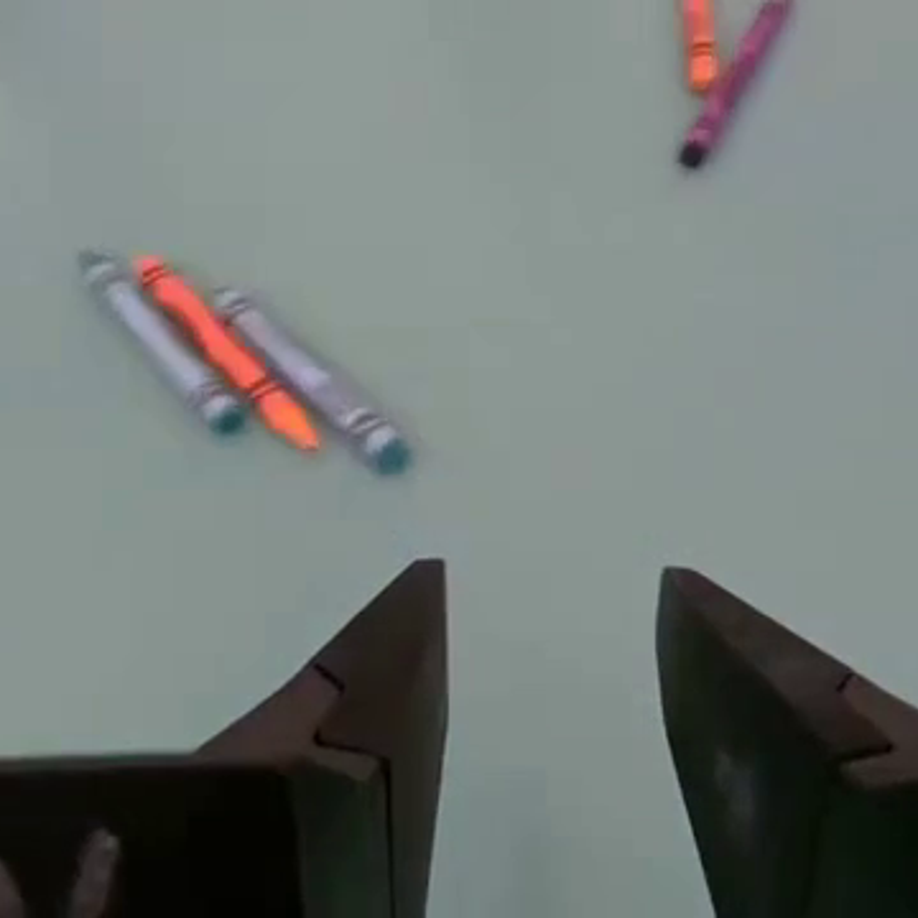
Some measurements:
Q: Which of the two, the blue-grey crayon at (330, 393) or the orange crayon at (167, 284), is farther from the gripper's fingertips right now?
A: orange crayon
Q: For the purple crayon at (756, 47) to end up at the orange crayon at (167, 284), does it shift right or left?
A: left
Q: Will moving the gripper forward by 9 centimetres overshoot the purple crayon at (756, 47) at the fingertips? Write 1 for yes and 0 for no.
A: 0
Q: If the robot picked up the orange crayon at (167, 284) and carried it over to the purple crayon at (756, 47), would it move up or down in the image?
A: up
